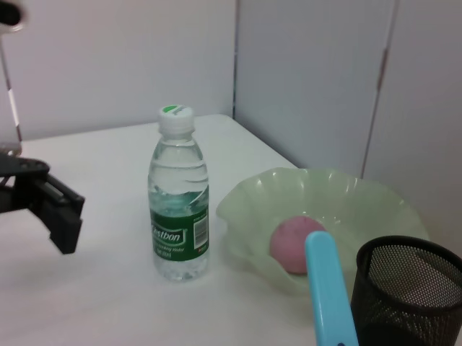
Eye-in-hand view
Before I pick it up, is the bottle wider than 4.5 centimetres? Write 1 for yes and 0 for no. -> 1
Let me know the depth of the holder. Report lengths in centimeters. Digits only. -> 36.2
